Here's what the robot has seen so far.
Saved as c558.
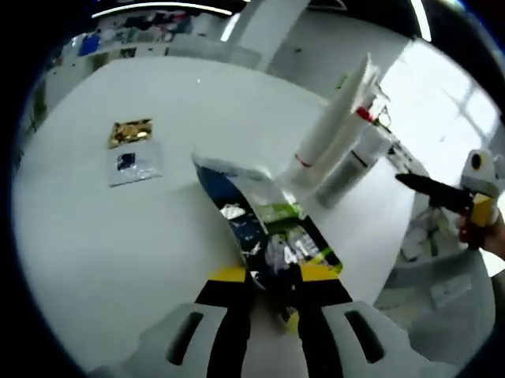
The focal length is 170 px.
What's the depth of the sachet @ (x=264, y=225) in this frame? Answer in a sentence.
The sachet @ (x=264, y=225) is at a depth of 0.132 metres.

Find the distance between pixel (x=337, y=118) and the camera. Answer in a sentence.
Seen from the camera, pixel (x=337, y=118) lies at a depth of 0.151 metres.

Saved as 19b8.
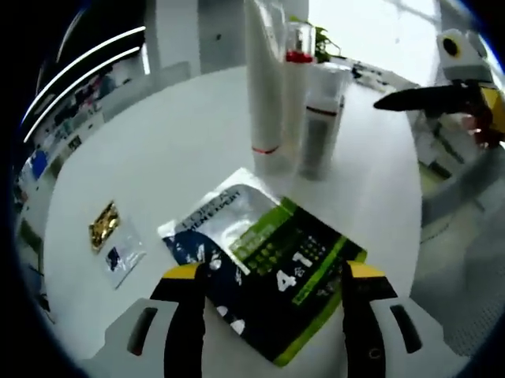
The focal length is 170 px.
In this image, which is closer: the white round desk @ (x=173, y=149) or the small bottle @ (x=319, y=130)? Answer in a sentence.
From the camera's viewpoint, the closer of the white round desk @ (x=173, y=149) and the small bottle @ (x=319, y=130) is the small bottle.

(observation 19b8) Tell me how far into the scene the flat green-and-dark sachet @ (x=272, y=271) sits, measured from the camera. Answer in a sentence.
The flat green-and-dark sachet @ (x=272, y=271) appears at a camera distance of 0.117 metres.

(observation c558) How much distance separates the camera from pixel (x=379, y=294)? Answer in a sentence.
Pixel (x=379, y=294) lies at roughly 0.151 metres from the camera.

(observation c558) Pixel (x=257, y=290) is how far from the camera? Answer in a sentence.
Pixel (x=257, y=290) appears at a camera distance of 0.112 metres.

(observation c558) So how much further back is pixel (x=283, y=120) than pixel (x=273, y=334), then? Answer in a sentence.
The depth of pixel (x=283, y=120) exceeds that of pixel (x=273, y=334) by 0.275 metres.

